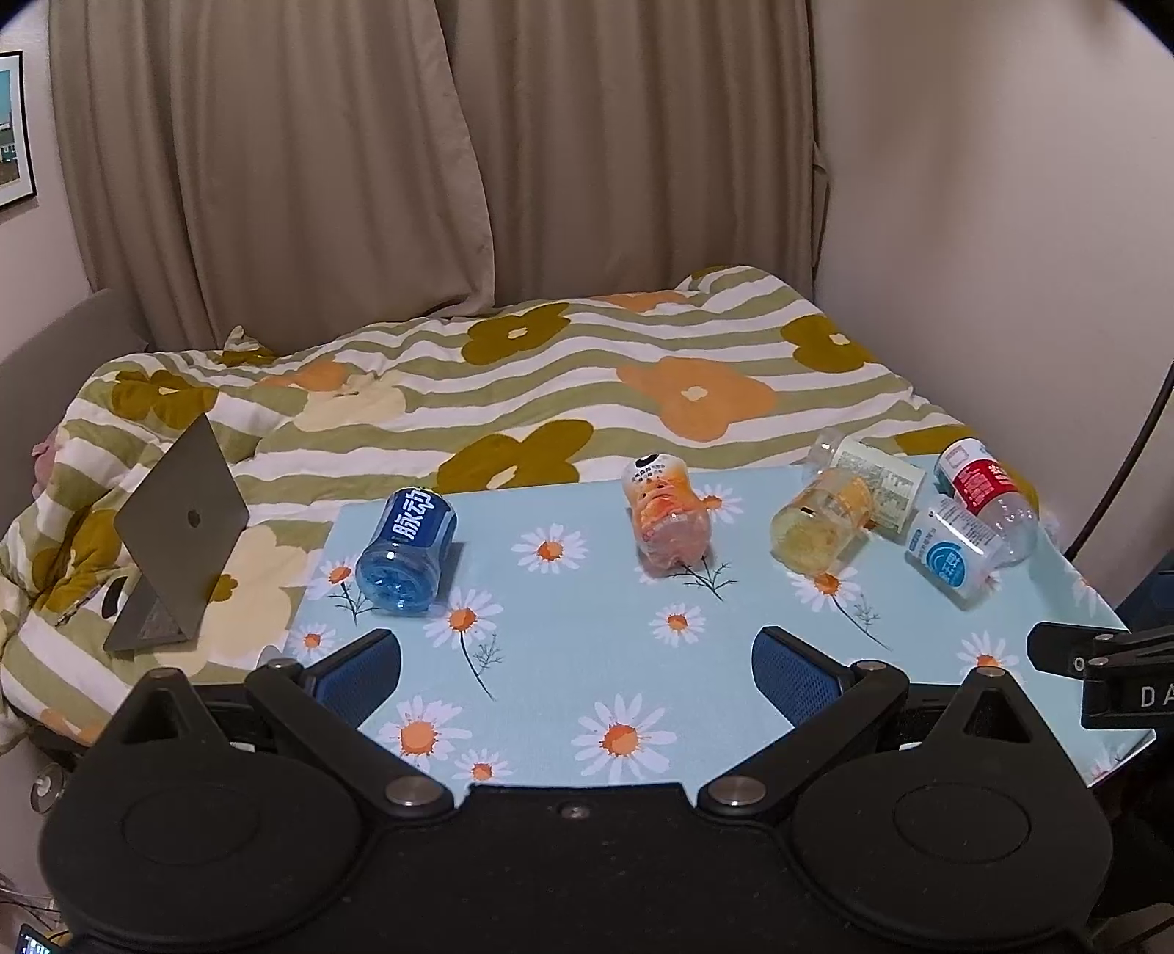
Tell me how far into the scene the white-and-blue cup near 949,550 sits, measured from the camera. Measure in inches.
14.2 in
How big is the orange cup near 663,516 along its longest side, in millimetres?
93 mm
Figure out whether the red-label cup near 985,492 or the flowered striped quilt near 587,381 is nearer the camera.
The red-label cup
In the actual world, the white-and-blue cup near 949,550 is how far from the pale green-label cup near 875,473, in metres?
0.095 m
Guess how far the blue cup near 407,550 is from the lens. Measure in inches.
15.4 in
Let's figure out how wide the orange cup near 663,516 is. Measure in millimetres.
55 mm
